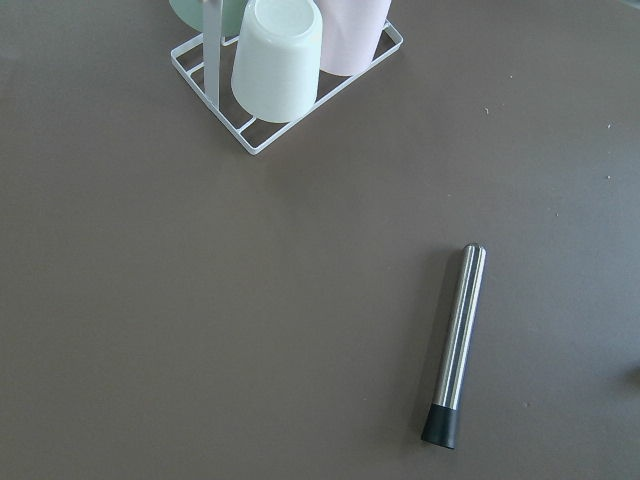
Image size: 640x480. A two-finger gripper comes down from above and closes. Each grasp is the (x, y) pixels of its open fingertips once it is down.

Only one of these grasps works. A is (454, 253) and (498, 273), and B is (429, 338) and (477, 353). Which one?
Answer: B

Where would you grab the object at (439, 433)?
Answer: [[435, 333], [473, 347]]

